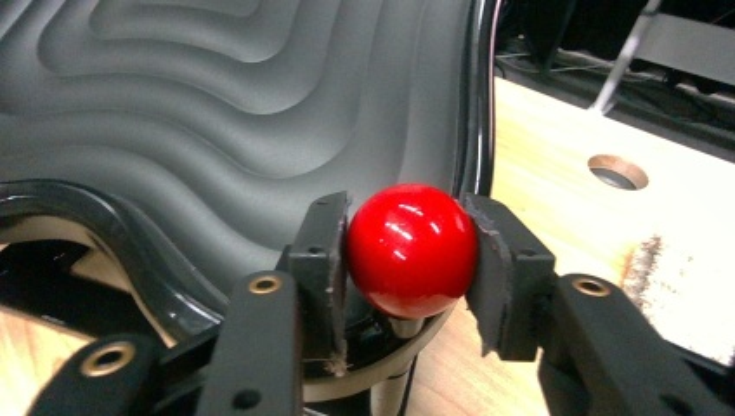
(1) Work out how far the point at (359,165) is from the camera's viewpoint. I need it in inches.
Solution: 5.6 inches, roughly.
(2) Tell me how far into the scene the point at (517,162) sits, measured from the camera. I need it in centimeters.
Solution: Depth: 33.9 centimeters.
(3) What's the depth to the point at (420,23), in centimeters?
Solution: About 15.6 centimeters from the camera.
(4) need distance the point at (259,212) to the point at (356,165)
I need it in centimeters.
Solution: Roughly 4.0 centimeters.
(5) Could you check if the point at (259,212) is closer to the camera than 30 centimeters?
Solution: yes
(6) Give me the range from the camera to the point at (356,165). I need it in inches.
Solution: The point at (356,165) sits about 5.6 inches away.
